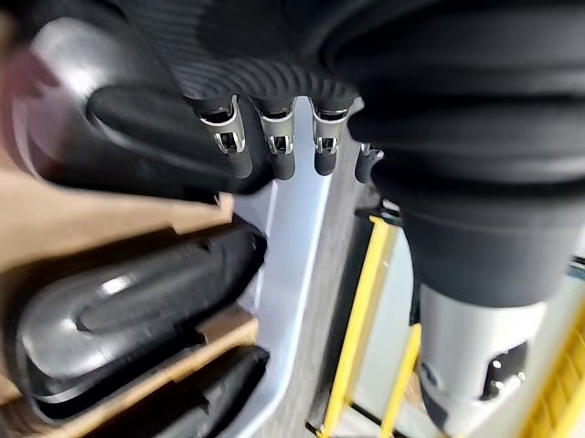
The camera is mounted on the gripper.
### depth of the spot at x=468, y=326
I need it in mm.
62

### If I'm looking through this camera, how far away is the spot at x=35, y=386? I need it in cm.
25.9

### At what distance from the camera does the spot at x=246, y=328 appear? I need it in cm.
43.8

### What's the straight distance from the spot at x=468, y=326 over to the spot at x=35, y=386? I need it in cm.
36.0

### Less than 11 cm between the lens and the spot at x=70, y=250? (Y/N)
N

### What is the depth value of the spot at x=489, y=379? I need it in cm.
6.5

